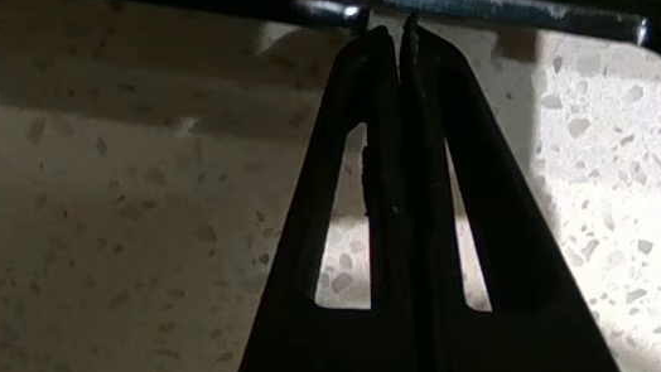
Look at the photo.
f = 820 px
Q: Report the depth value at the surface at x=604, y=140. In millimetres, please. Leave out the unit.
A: 168
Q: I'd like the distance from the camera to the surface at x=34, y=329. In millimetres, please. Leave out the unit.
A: 180
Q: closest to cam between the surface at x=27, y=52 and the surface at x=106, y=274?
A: surface at x=27, y=52
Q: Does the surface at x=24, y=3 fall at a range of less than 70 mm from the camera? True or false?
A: false
